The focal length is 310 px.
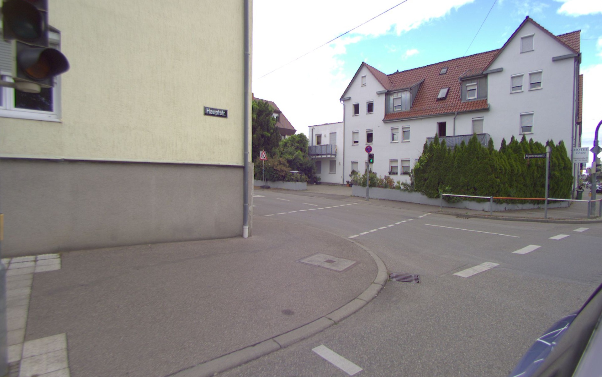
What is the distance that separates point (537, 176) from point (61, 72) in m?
20.8

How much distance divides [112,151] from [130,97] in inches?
40.2

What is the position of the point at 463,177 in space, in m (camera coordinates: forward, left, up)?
(15.75, -8.41, 0.39)

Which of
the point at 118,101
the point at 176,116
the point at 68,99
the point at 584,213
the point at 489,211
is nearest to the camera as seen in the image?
the point at 68,99

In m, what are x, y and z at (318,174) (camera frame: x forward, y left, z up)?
(35.79, -2.45, 1.13)

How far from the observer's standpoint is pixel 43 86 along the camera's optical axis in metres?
2.44

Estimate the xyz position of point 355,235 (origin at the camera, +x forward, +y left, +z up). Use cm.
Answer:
(851, -159, -134)

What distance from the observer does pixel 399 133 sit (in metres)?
28.9

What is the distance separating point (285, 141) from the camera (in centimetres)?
3361

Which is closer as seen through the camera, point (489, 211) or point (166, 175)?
point (166, 175)

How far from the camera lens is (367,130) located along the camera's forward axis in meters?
31.3

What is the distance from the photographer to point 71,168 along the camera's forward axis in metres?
5.25

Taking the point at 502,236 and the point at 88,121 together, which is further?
the point at 502,236

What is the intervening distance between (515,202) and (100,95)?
18751mm

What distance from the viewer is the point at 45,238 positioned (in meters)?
5.08

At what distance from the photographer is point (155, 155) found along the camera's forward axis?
19.9 ft

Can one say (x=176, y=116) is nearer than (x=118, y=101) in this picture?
No

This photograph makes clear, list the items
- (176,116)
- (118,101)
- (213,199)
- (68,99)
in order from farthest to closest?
(213,199), (176,116), (118,101), (68,99)

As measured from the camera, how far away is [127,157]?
5763 millimetres

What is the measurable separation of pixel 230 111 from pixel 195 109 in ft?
2.63

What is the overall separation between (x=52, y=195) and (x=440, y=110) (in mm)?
27185

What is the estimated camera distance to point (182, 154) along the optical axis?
20.9ft

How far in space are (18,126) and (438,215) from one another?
45.3 ft
